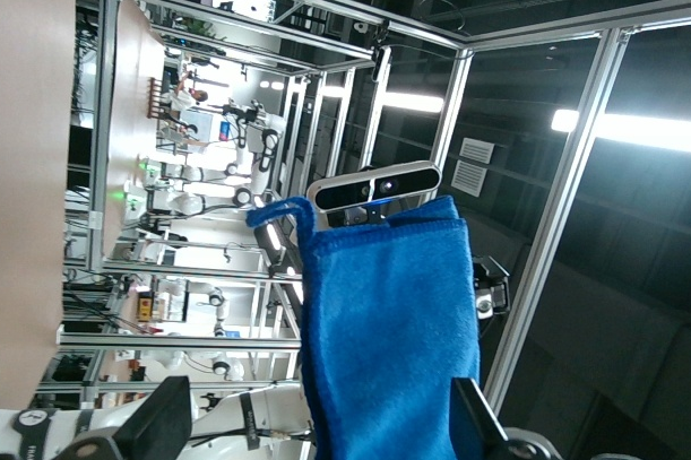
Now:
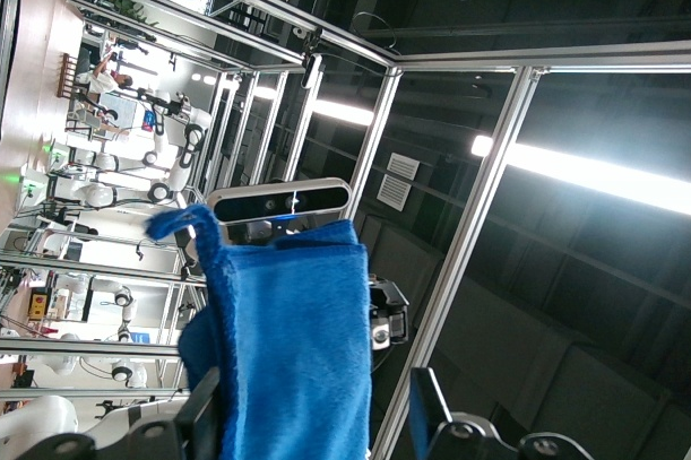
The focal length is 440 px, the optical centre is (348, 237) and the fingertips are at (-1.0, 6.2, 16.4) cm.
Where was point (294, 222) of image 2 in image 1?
[386, 206]
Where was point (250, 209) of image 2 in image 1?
[347, 196]
